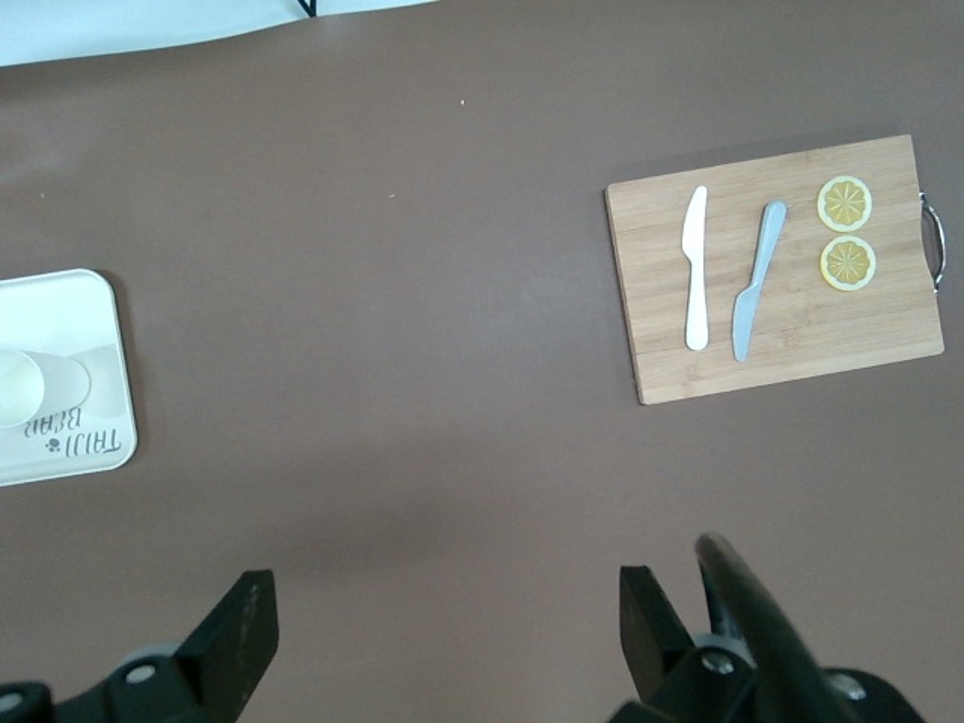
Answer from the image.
width of the wooden cutting board located at (815,330)? Report lengths in inches.
Answer: 12.9
